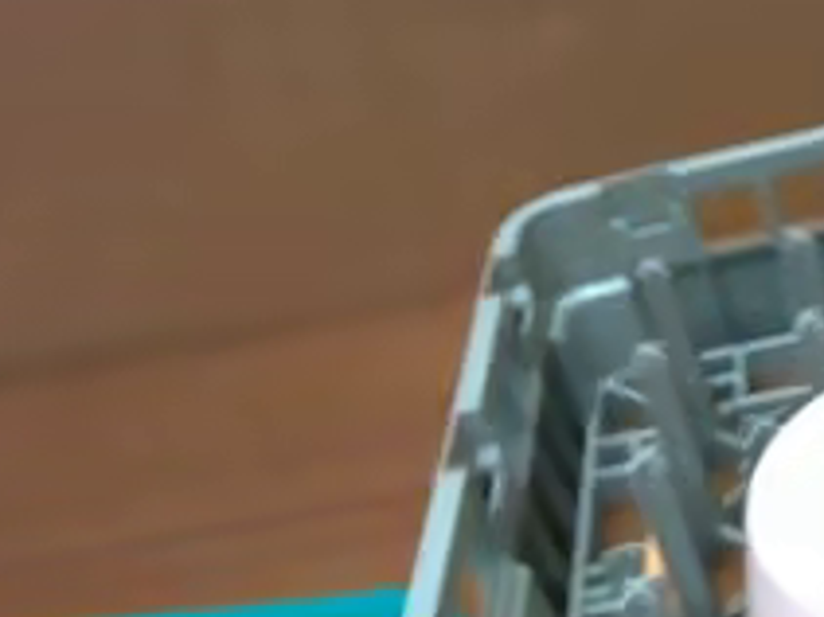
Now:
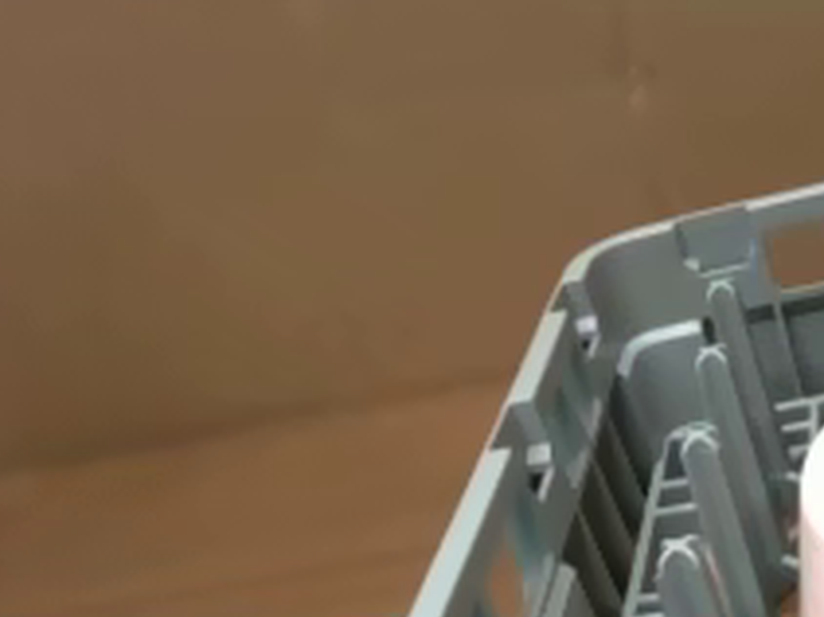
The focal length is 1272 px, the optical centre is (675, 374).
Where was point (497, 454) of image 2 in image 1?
[453, 477]
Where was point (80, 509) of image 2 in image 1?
[3, 446]
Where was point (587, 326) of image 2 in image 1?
[520, 297]
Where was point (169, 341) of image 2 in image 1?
[79, 272]
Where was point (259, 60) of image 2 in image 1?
out of view
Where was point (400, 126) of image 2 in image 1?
[307, 58]
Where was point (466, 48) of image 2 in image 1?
out of view
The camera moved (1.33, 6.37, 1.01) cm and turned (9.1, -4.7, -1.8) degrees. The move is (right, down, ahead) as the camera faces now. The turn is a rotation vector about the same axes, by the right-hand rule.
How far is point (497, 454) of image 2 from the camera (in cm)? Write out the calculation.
In image 1: (453, 477)
Lens distortion: small
With the camera's turn undone = (453, 477) rotated by (-9.1, 4.7, 1.8) degrees = (549, 677)
Shift in y = 677 - 454 = 223 px
Pixels from centre = 677 - 374 = 303 px
Depth = (focal length * move down - pixels from centre * move ahead) / shift = (1272 * 6.37 - 303 * 1.01) / 223 = (8102.64 - 306.03) / 223 = 7796.61 / 223 = 35.0 cm
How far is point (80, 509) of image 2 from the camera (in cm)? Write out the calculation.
In image 1: (3, 446)
Lens distortion: small
With the camera's turn undone = (3, 446) rotated by (-9.1, 4.7, 1.8) degrees = (114, 626)
Shift in y = 626 - 509 = 117 px
Pixels from centre = 626 - 374 = 252 px
Depth = (focal length * move down - pixels from centre * move ahead) / shift = (1272 * 6.37 - 252 * 1.01) / 117 = (8102.64 - 254.52) / 117 = 7848.12 / 117 = 67.1 cm
